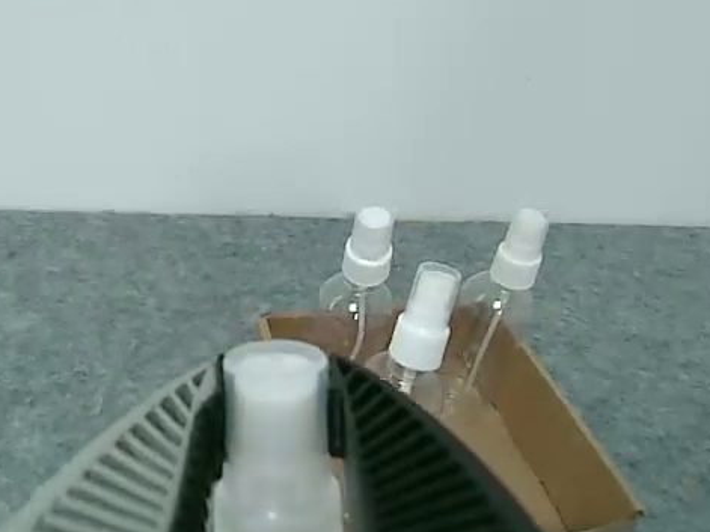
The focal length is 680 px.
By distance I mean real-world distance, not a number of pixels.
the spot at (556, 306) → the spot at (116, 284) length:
0.344m.
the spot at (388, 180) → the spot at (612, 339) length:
0.228m.
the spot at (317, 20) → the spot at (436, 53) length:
0.101m.
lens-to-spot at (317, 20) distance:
0.513m.
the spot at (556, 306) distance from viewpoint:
0.545m.
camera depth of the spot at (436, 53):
0.547m.
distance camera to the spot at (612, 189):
0.653m.
